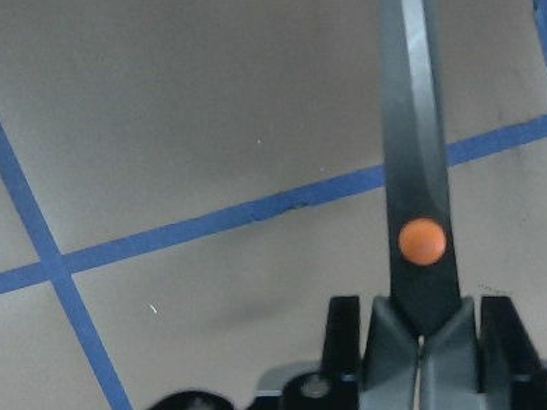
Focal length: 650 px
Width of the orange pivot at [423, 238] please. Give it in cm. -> Just about 1 centimetre.
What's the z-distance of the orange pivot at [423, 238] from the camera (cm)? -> Maybe 14 centimetres.
